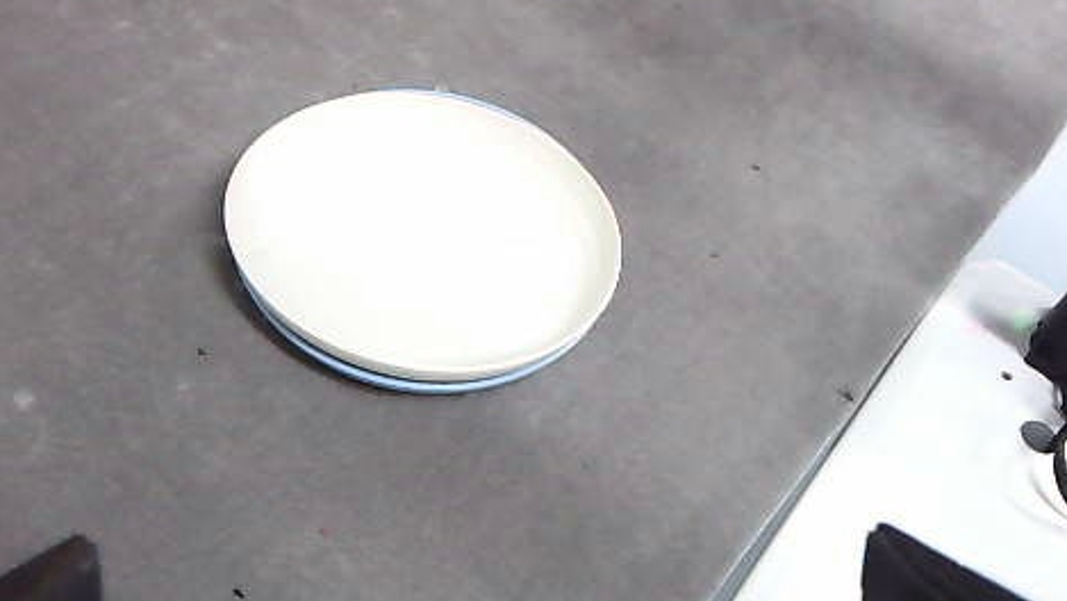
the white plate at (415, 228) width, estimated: 8.0 inches.
